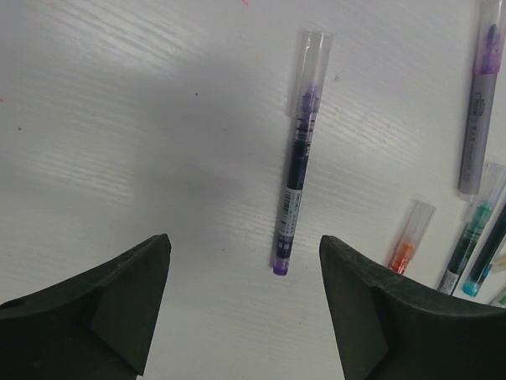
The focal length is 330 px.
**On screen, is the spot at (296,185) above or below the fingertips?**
above

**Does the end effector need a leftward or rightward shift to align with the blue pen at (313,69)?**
right

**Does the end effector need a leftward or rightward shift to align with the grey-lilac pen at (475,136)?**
right

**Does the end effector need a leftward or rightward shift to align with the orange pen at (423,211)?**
right

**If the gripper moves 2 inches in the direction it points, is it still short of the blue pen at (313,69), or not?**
yes

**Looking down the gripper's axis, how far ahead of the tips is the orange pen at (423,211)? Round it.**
about 5 centimeters

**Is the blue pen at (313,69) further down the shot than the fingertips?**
no

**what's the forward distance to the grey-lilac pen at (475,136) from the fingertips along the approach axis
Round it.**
about 8 centimeters

